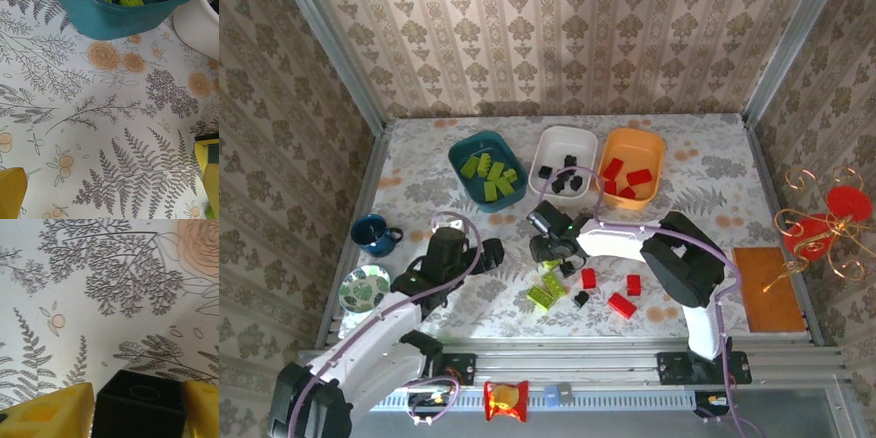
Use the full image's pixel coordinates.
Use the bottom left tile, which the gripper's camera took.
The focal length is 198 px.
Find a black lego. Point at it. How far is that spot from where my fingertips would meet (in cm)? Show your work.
Where the fingertips would meet: pixel (138, 391), depth ≈ 9.3 cm
Black lego: pixel (140, 399), depth ≈ 7.0 cm
Ahead = object depth − fingertip depth = 7.0 − 9.3 = -2.3 cm
Right of the fingertips ≈ 0.0 cm
Down from the fingertips ≈ -0.6 cm
Total distance = √(ahead² + right² + down²) = √((-2.3)² + 0.0² + (-0.6)²) = 2.4 cm
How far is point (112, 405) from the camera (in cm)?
6.7
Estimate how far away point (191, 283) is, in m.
0.09
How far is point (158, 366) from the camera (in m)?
0.10
